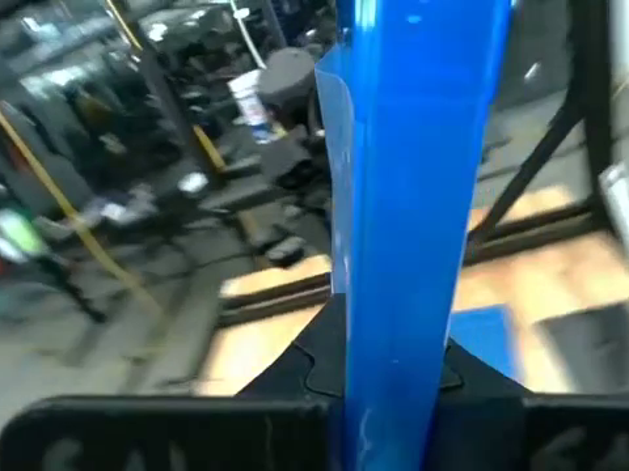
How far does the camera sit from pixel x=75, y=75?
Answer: 3.17 metres
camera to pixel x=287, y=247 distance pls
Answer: 0.43 metres
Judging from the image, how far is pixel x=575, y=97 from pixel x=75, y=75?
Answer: 3.50 metres
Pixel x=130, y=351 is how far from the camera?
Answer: 2.82 metres
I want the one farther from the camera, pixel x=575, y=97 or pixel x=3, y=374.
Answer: pixel x=3, y=374
